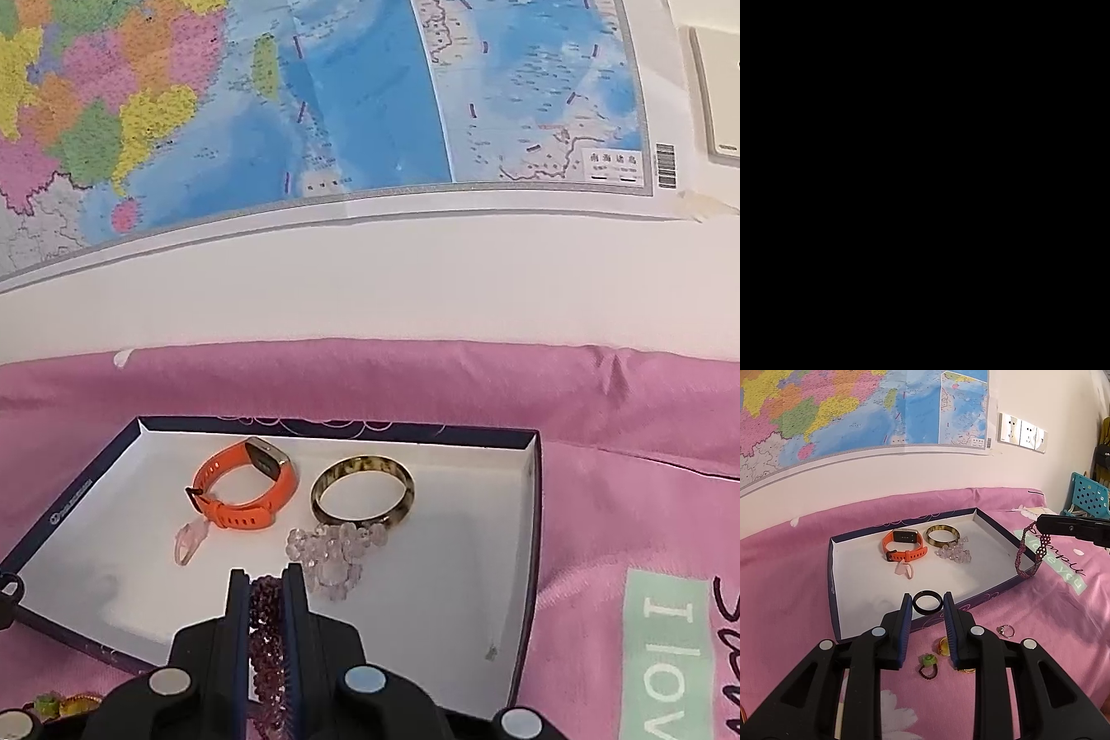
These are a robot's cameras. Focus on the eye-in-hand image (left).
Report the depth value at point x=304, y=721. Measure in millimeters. That's 60 millimeters.
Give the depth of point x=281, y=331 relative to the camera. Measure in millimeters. That's 416 millimeters.
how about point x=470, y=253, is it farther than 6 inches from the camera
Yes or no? yes
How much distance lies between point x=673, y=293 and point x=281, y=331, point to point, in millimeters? Estimated: 308 millimeters.
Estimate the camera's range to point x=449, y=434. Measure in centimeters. Around 30.1 centimeters.
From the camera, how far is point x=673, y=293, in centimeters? Point x=673, y=293 sits about 30.7 centimeters away.
